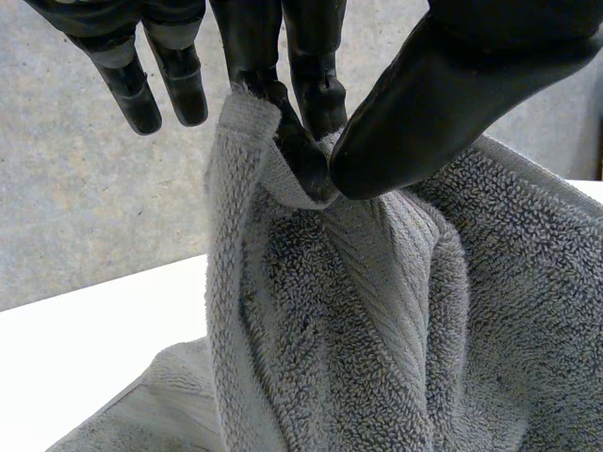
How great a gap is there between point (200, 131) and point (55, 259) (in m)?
0.31

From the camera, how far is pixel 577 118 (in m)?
1.16

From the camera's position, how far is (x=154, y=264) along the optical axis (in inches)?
25.59

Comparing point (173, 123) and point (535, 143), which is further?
point (535, 143)

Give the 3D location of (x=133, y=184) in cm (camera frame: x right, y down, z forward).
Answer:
(-28.2, -7.5, 61.4)

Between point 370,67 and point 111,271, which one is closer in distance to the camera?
point 111,271

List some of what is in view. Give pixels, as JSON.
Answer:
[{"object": "towel", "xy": [378, 329]}]

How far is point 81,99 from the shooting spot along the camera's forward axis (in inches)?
22.04

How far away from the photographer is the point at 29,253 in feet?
1.85

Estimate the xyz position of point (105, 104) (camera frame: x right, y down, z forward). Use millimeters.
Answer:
(-309, -196, 575)

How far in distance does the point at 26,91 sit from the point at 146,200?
222 millimetres

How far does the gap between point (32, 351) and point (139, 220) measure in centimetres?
25.6

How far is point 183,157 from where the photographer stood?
642 millimetres

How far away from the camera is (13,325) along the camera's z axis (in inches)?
19.89

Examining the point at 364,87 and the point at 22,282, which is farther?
the point at 364,87

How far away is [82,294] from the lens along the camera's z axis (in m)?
0.58

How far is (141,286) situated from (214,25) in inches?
17.82

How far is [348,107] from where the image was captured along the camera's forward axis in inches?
30.41
